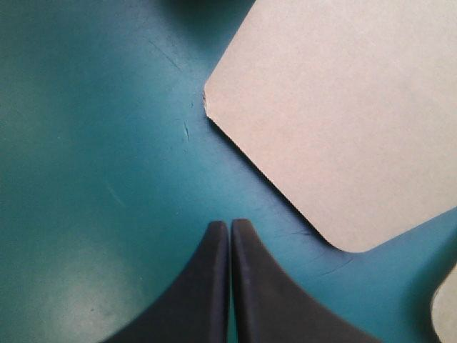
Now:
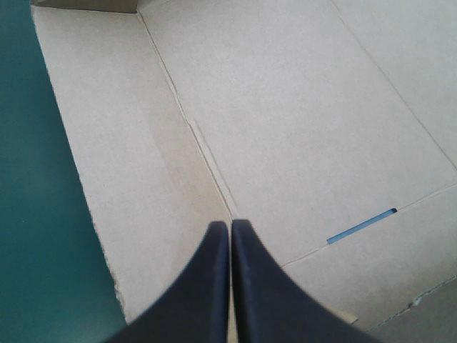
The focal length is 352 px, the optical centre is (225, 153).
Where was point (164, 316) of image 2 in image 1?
on the gripper
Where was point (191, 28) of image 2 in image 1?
out of view
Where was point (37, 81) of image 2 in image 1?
out of view
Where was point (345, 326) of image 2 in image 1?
on the gripper
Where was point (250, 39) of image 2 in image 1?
out of view
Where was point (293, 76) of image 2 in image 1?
out of view
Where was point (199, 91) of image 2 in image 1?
out of view
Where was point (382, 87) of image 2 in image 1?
out of view
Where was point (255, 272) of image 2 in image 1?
on the gripper
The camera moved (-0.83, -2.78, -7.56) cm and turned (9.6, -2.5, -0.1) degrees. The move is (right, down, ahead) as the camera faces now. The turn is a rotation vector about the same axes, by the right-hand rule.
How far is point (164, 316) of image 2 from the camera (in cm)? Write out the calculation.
Match in image 1: it moves with the camera, so can't triangulate
Depth by eye ≈ 6.7 cm
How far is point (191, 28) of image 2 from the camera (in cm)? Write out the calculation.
Match in image 1: out of view, so can't triangulate
Depth by eye ≈ 34.9 cm
